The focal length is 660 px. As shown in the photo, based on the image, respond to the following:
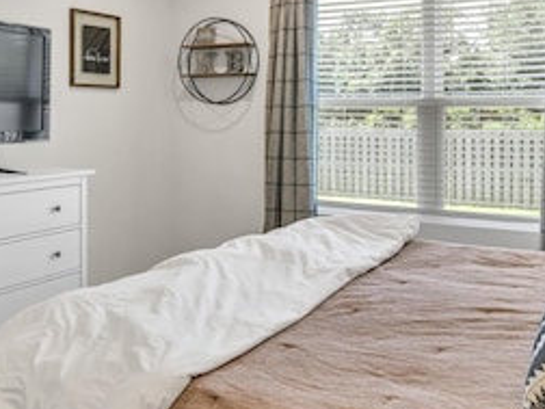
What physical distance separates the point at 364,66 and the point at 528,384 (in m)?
3.14

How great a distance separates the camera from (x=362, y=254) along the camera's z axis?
8.59 feet

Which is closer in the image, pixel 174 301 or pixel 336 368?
pixel 336 368

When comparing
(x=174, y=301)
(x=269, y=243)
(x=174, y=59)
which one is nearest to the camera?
(x=174, y=301)

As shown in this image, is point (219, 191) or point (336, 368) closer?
point (336, 368)

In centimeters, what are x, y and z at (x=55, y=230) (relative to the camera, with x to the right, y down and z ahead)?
(-111, 12, 341)

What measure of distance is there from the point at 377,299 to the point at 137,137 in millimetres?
2893

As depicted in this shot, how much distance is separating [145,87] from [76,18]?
0.79m

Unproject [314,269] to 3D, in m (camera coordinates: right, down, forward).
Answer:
(0.15, 0.21, 2.37)

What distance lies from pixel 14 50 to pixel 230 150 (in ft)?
5.83

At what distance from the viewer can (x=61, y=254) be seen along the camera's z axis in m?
3.47

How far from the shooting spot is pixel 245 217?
15.5 feet

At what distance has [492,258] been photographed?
2.65m

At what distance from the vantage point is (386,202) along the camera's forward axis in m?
4.33

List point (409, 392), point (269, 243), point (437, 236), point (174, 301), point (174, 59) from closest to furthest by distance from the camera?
point (409, 392) → point (174, 301) → point (269, 243) → point (437, 236) → point (174, 59)

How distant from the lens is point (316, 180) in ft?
14.6

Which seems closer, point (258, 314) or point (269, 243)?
point (258, 314)

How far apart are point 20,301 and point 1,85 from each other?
107 centimetres

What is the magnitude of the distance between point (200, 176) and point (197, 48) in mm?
933

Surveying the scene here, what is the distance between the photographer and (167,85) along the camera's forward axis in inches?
191

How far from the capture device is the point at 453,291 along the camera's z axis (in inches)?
88.3

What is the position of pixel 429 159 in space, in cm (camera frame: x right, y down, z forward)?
(98, -30, 416)

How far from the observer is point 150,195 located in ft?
15.8
